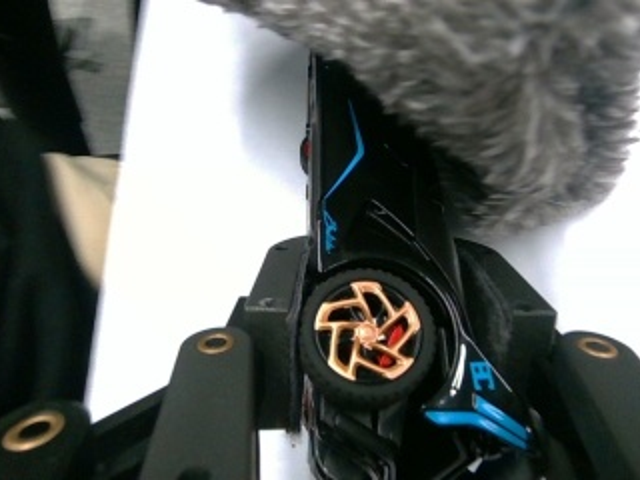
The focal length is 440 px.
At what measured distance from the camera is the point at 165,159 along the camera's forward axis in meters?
0.172

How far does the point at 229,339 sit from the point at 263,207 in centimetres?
9.4

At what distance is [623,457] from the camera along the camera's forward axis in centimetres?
4.9

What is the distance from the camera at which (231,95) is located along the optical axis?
18.8cm

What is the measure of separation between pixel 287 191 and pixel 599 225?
11.4 centimetres

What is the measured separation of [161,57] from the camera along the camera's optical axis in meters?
0.201

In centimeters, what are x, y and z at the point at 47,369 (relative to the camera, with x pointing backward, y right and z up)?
(-20.9, -12.9, -6.1)

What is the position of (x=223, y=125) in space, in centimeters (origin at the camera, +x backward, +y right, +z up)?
(-18.0, -4.0, 4.7)

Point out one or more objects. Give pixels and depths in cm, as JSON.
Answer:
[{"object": "toy car", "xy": [383, 261], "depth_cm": 8.3}, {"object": "copper-coloured wheel", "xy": [369, 335], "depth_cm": 7.3}]

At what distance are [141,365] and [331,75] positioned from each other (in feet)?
0.331

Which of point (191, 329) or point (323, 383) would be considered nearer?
point (323, 383)

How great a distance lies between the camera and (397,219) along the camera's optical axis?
0.297 ft

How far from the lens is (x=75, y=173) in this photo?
283 millimetres

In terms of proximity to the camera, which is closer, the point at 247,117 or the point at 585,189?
the point at 585,189

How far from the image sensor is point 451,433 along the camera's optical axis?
7.1 cm

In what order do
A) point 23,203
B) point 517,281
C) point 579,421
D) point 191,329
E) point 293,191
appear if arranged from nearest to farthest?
point 579,421 → point 517,281 → point 191,329 → point 293,191 → point 23,203

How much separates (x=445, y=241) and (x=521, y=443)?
0.040m

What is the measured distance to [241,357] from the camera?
66mm
